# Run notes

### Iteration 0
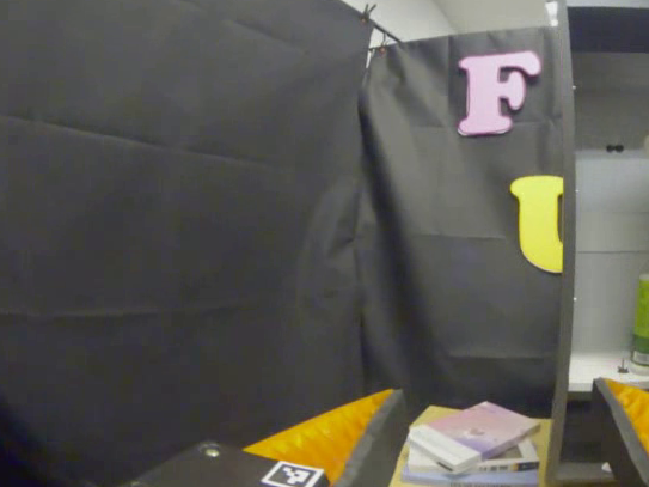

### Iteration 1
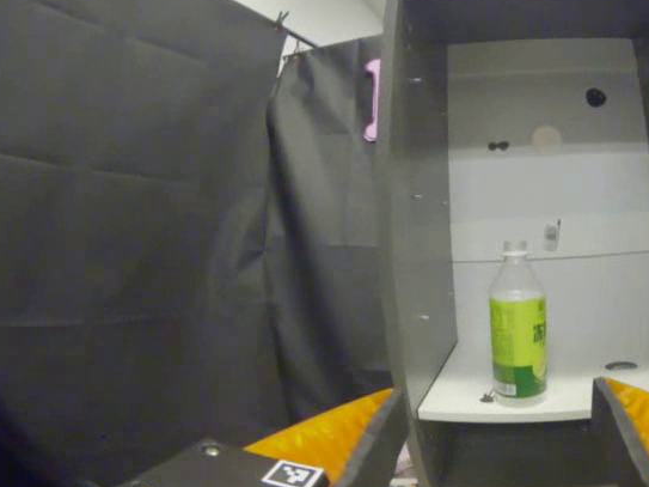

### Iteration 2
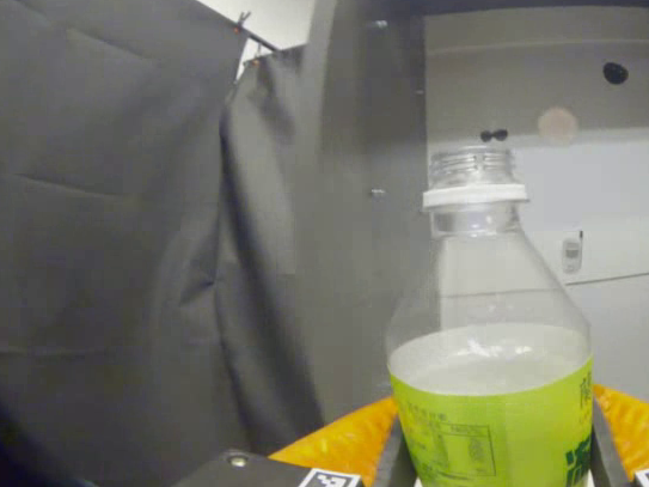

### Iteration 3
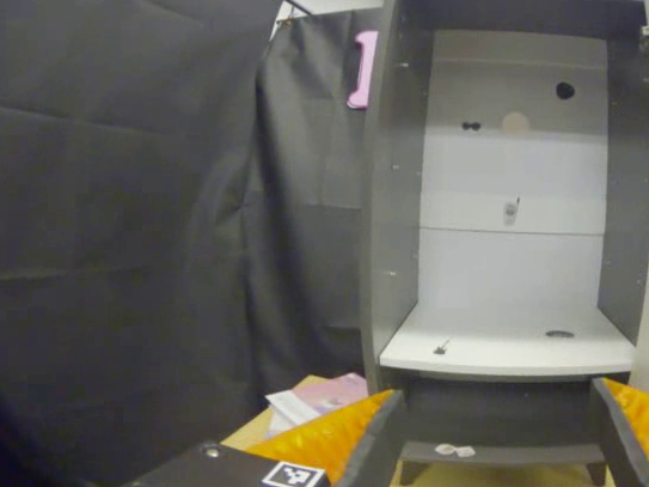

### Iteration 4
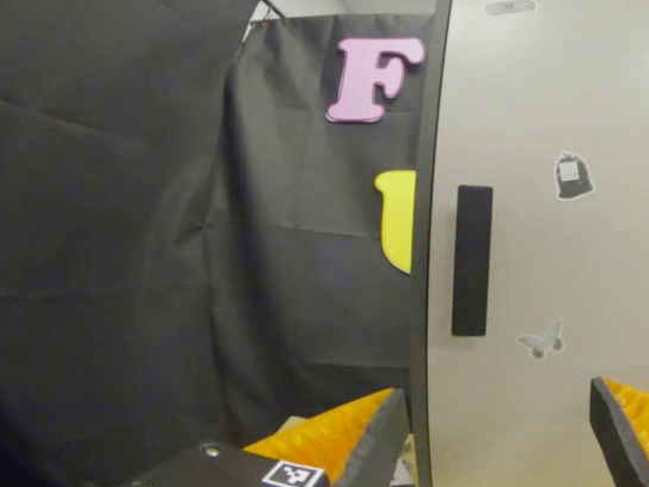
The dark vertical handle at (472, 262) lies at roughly 370 millimetres from the camera.
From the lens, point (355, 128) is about 1134 millimetres away.
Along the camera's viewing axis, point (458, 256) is 373 millimetres out.
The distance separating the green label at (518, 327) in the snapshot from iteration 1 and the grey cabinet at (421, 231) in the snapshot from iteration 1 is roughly 195 millimetres.
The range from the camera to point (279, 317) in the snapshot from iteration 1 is 1294 millimetres.
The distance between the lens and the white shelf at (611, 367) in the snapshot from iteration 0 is 430 millimetres.
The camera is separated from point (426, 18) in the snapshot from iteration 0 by 2365 millimetres.
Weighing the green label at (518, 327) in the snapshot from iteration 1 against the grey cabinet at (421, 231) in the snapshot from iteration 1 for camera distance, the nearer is the green label.
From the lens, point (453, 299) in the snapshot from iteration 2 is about 108 millimetres away.
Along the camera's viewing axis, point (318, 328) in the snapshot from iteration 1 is 1229 millimetres out.
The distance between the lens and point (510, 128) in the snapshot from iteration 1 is 611 millimetres.
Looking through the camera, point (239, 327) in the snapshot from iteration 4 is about 1166 millimetres away.
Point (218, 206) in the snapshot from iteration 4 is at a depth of 1194 millimetres.
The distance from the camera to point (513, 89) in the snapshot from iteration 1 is 603 millimetres.
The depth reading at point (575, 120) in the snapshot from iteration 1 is 548 millimetres.
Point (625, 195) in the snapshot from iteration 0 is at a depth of 559 millimetres.
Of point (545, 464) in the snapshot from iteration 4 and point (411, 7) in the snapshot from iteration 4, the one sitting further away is point (411, 7) in the snapshot from iteration 4.
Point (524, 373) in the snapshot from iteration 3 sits 455 millimetres from the camera.
